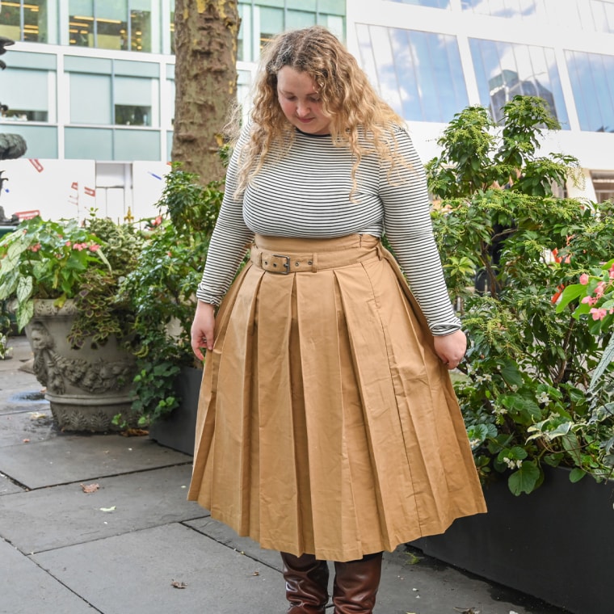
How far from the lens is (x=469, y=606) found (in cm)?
293

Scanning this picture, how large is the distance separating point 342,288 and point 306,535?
0.73m

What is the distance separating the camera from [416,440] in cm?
252

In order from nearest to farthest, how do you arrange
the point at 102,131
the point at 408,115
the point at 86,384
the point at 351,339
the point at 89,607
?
the point at 351,339, the point at 89,607, the point at 86,384, the point at 102,131, the point at 408,115

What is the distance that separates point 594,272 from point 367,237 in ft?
2.17

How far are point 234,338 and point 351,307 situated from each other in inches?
16.2

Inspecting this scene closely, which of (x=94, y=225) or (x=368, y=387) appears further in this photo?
(x=94, y=225)

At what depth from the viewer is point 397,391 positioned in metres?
2.50

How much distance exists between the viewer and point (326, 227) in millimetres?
2480

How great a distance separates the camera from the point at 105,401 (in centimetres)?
552

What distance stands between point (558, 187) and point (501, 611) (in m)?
1.73

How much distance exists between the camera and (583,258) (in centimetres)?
304

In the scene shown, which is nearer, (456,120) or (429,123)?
(456,120)

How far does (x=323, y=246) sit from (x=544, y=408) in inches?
43.1

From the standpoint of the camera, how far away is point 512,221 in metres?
3.41

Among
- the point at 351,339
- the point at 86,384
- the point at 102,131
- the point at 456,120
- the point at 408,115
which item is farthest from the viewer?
the point at 408,115

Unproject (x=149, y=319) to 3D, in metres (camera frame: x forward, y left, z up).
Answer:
(5.17, 0.93, -0.07)

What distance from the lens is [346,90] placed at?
2412 millimetres

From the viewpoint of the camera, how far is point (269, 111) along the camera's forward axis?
257 cm

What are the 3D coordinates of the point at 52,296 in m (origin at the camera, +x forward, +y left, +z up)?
(5.54, 1.62, 0.06)

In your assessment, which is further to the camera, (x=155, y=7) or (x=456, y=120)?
(x=155, y=7)

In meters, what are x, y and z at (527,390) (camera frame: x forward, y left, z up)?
(2.99, -0.76, -0.29)

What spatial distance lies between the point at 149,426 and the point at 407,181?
11.2ft
